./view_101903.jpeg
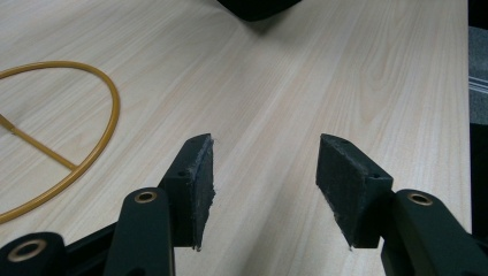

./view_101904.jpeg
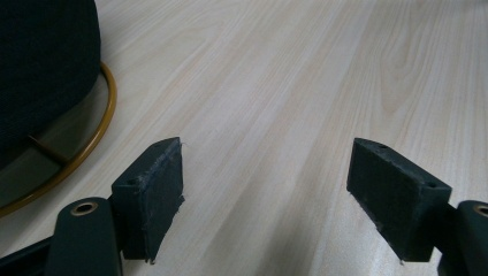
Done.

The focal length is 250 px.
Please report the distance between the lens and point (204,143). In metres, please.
0.163
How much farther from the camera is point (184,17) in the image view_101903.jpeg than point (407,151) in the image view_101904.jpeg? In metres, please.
0.133
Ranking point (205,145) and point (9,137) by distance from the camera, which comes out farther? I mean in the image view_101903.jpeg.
point (9,137)
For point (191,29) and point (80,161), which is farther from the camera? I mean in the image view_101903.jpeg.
point (191,29)
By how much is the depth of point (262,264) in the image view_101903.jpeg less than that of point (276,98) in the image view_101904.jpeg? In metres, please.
0.047
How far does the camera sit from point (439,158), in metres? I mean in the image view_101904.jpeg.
0.151
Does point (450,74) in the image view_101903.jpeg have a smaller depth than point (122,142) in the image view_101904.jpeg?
No
